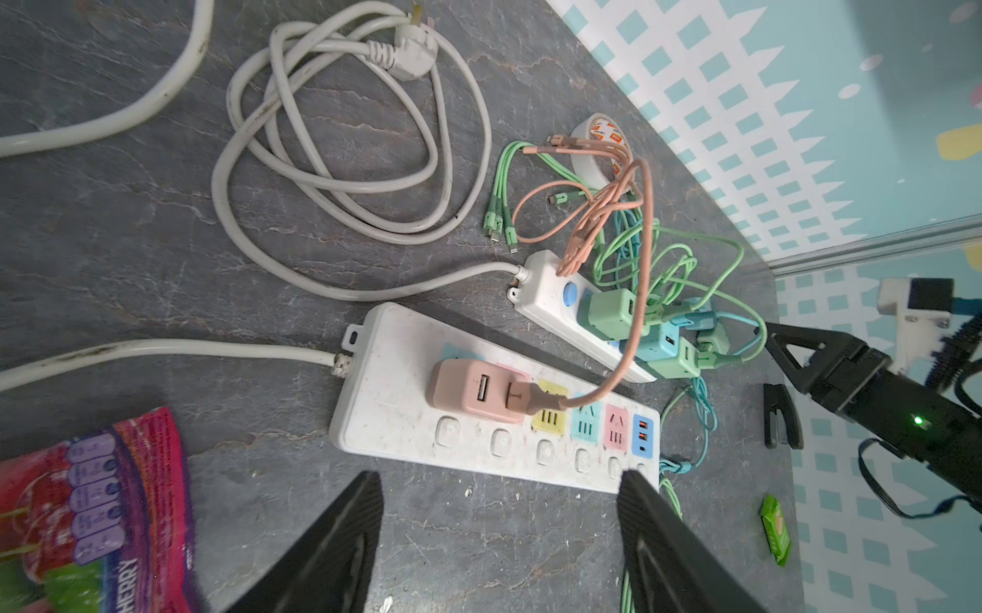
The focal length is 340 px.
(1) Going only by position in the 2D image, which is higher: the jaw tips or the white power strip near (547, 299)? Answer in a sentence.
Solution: The white power strip near (547, 299) is higher in the 2D image.
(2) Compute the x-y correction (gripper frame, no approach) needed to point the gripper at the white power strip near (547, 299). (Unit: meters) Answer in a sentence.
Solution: Shift 0.043 m right and 0.039 m down.
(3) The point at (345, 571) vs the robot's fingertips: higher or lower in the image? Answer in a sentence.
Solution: The point at (345, 571) is lower in the image.
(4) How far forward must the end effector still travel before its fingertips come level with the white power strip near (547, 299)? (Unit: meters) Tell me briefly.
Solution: 0.186 m from the fingertips.
